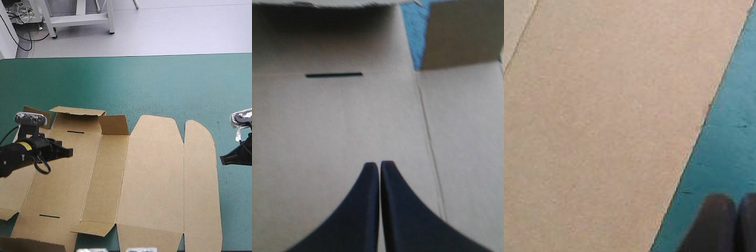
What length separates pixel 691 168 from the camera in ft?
0.927

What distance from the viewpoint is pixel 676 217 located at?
283 millimetres

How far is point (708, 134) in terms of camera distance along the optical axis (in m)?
0.282

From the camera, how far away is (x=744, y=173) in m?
0.278

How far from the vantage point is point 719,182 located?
0.280 metres
